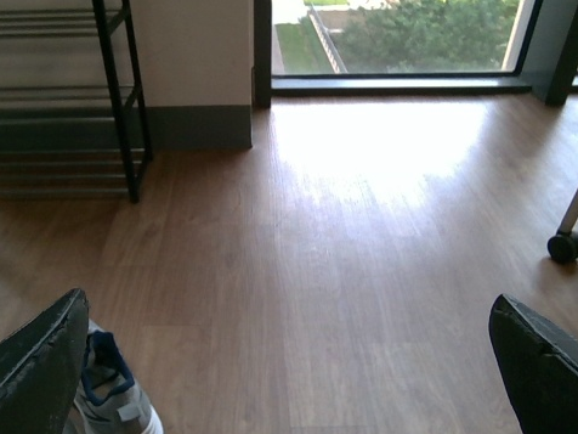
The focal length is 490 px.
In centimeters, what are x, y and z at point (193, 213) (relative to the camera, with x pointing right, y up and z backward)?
(-20.6, 0.8, -103.1)

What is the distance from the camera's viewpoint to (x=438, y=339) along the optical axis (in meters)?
0.769

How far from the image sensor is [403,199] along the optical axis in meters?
1.090

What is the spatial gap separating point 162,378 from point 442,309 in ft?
1.508

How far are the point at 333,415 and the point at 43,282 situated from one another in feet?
1.785

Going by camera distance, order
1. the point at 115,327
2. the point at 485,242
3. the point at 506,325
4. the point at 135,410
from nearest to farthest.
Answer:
1. the point at 506,325
2. the point at 135,410
3. the point at 115,327
4. the point at 485,242

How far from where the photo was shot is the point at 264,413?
656mm

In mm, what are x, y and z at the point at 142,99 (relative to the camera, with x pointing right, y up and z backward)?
(-355, 285, -1137)

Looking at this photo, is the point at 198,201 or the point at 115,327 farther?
the point at 198,201

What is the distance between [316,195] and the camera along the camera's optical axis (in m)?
1.098

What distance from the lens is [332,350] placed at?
0.742 m

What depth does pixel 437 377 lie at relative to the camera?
0.715 m

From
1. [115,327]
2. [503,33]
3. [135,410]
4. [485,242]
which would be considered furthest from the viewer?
[503,33]

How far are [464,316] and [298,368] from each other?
0.292 m

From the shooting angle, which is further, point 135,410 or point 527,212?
point 527,212

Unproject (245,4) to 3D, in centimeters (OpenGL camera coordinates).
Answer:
(-9.5, 46.7, -103.8)

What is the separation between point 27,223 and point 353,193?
0.710 meters

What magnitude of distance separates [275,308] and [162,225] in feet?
1.073

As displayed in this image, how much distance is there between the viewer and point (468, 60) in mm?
1625

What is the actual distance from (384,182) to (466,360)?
0.503 metres

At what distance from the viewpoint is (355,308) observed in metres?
0.813

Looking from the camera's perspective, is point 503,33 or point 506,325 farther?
point 503,33

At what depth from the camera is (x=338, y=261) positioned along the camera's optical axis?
0.906 meters
